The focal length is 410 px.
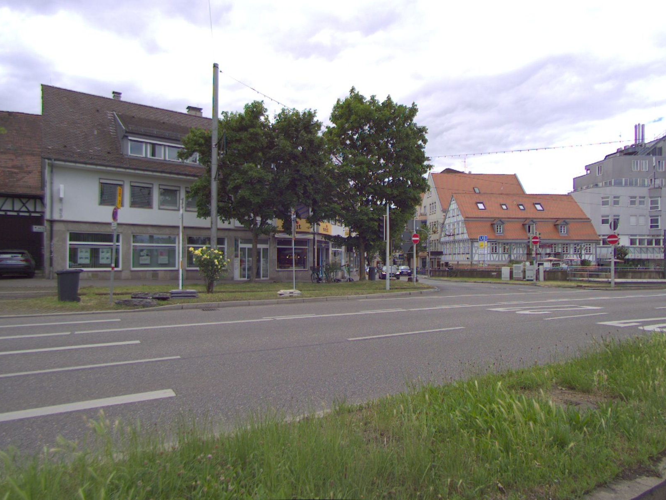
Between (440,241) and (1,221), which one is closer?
(1,221)

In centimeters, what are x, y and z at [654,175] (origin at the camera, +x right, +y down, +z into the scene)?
(5258, -1174, 6919)

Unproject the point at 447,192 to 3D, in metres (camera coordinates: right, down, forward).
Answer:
(20.01, -9.70, 72.86)

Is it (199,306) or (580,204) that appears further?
(580,204)

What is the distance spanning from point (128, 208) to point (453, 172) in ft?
210

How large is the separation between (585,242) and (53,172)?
62382 mm

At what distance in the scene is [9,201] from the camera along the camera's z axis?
32.9m

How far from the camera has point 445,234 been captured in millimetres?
64651

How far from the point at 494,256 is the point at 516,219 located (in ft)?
21.2

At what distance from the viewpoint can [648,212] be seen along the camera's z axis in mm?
67211

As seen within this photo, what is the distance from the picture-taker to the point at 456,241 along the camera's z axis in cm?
6104

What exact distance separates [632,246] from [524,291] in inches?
2433

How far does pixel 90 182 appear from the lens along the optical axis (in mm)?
23071

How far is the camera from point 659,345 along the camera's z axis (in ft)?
15.4

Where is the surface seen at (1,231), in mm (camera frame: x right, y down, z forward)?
(-27202, -1480, 32656)

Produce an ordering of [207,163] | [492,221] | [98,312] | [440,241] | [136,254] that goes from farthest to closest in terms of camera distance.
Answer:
[440,241] > [492,221] > [136,254] > [207,163] > [98,312]

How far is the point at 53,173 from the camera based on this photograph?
22.0 m

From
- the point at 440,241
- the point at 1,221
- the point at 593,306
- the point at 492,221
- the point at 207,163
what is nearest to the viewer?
the point at 593,306

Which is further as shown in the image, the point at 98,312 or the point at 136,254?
the point at 136,254

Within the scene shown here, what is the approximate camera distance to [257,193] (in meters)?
20.9

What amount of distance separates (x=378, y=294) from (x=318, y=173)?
11689 millimetres

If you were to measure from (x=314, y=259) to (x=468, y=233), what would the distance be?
102 ft

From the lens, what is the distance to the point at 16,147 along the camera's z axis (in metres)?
35.0
